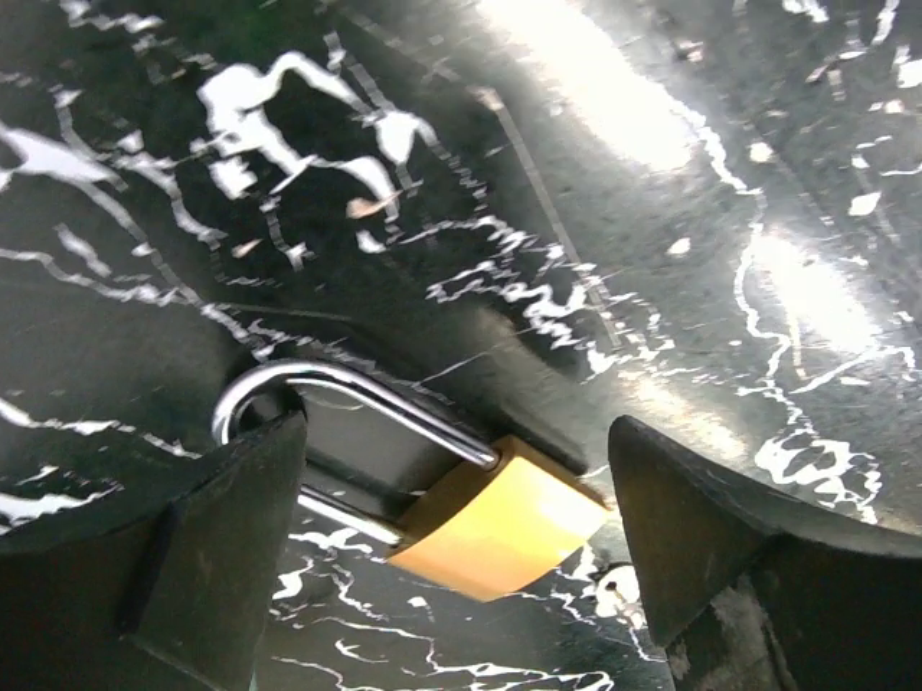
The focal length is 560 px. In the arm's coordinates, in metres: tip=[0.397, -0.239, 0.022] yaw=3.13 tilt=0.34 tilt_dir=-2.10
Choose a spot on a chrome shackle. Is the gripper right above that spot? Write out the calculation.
Chrome shackle: at (290, 373)
Where the gripper would land: (451, 404)
Gap right in the image ≈ -0.040 m
Gap up in the image ≈ 0.017 m
Image right, in the arm's axes = (cos(yaw), sin(yaw)) = (cos(3.13), sin(3.13)) = (-1.000, 0.012)
Image up, in the arm's axes = (-sin(yaw), cos(yaw)) = (-0.012, -1.000)
Move = gap right * image right + gap up * image up = -0.040 * (-1.000, 0.012) + 0.017 * (-0.012, -1.000) = (0.040, -0.017) m
New position = tip + move = (0.397, -0.239) + (0.040, -0.017) = (0.437, -0.256) m
Distance to move = sqrt(0.040^2 + (-0.017)^2) = 0.043 m
Lined up (within 0.02 m)? 0.043 >= 0.02, so no
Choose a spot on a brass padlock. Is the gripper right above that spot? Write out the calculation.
Brass padlock: at (507, 514)
Where the gripper would land: (451, 404)
Gap right in the image ≈ 0.014 m
Gap up in the image ≈ -0.030 m
Image right, in the arm's axes = (cos(yaw), sin(yaw)) = (cos(3.13), sin(3.13)) = (-1.000, 0.012)
Image up, in the arm's axes = (-sin(yaw), cos(yaw)) = (-0.012, -1.000)
Move = gap right * image right + gap up * image up = 0.014 * (-1.000, 0.012) + (-0.030) * (-0.012, -1.000) = (-0.014, 0.030) m
New position = tip + move = (0.397, -0.239) + (-0.014, 0.030) = (0.383, -0.209) m
Distance to move = sqrt((-0.014)^2 + 0.030^2) = 0.033 m
Lined up (within 0.02 m)? 0.033 >= 0.02, so no
